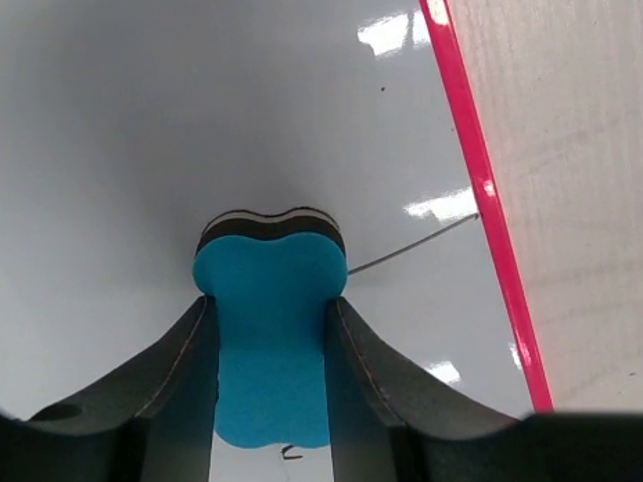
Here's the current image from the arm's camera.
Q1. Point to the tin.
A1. tin not visible

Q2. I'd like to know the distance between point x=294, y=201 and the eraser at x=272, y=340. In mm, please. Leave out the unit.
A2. 40

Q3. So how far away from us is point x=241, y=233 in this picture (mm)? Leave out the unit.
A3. 144

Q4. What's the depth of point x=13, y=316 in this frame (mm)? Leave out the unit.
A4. 172

